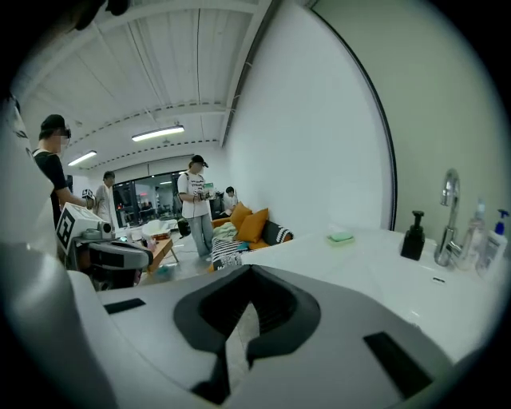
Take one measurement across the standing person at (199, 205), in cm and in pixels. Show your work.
Actual size ≈ 41.3 cm
Opposite edges: (182, 207), (209, 205)
Apparent size = √((209 - 182)² + (207 - 205)²) = 27 px
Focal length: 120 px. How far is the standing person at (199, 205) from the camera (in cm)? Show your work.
Distance = focal length · actual size / apparent size = 120 · 41.3 / 27 = 183.6 cm
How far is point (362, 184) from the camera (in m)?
0.39
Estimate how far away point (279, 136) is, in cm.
88.6
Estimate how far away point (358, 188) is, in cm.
41.0
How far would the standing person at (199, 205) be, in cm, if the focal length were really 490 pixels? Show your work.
Distance = focal length · actual size / apparent size = 490 · 41.3 / 27 = 749.5 cm
